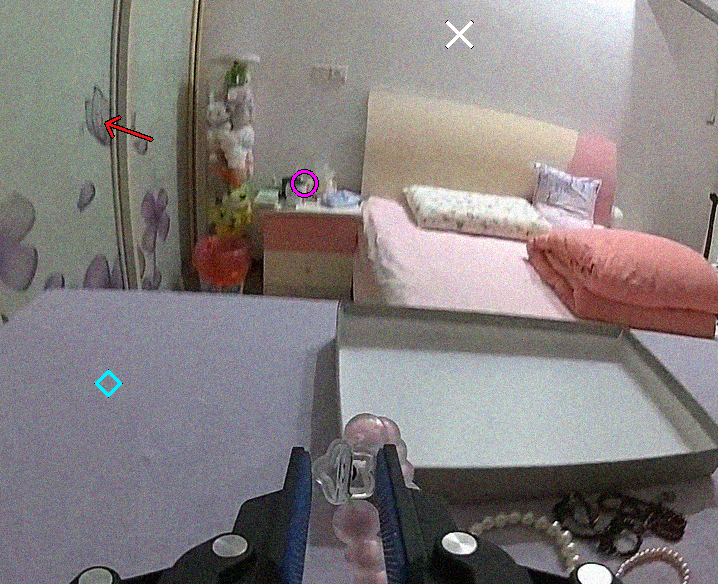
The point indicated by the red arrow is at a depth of 1.200m.
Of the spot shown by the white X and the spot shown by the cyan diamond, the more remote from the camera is the spot shown by the white X.
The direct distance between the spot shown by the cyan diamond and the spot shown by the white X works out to 2.312m.
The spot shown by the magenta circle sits 2.097m from the camera.
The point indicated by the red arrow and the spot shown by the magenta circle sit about 1.047m from each other.
